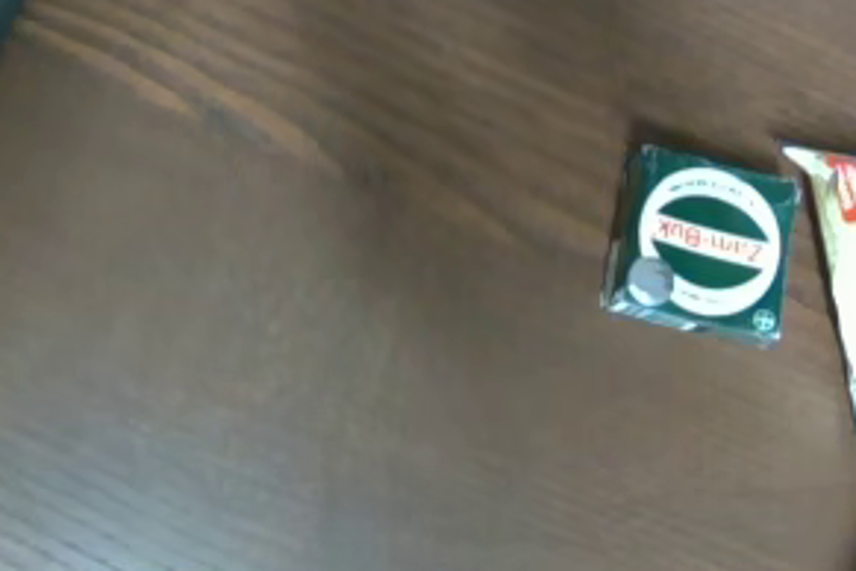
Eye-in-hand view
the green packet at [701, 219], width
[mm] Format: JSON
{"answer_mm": 63}

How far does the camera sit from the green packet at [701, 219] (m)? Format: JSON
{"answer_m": 0.358}

